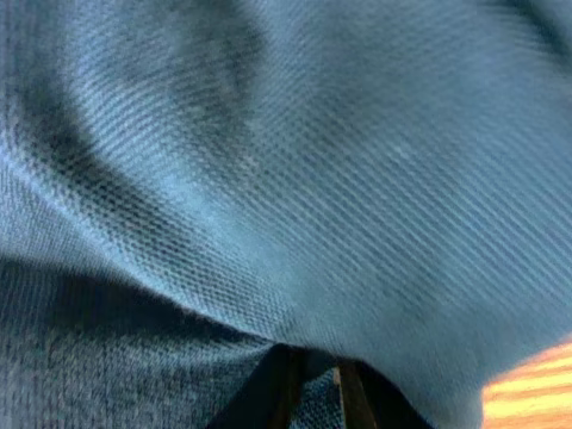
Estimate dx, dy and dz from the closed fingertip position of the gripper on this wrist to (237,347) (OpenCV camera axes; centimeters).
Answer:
(-2.0, -0.2, 0.3)

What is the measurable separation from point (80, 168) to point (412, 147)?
72 millimetres

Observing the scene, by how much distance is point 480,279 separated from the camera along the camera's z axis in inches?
3.06

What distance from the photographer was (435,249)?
78mm

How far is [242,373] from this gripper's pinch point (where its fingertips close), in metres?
0.020

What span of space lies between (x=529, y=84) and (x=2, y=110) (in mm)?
111

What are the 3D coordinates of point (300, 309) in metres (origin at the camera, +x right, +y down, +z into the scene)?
(0.004, 0.021, 0.087)

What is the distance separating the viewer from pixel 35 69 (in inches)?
3.50

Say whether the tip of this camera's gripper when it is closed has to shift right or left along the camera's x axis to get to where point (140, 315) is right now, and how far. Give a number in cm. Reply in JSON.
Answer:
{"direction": "left", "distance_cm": 4.6}

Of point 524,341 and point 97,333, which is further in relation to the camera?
point 97,333

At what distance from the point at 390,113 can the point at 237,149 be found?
0.107 feet

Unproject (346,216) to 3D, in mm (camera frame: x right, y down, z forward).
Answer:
(13, 0, 80)

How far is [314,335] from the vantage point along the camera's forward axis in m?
0.088

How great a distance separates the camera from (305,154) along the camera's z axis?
80 millimetres

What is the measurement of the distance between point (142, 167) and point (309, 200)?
0.037 m

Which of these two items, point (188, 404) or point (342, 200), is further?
point (188, 404)

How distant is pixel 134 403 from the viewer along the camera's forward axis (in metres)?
0.101

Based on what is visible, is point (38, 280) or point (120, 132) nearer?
point (120, 132)

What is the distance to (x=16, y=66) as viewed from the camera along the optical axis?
0.292 ft

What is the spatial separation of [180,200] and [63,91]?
35 millimetres

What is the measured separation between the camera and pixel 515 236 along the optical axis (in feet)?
0.246

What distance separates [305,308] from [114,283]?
0.172 ft

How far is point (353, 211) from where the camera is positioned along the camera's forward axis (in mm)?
80

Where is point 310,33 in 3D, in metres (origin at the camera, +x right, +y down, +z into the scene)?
(0.005, -0.038, 0.080)
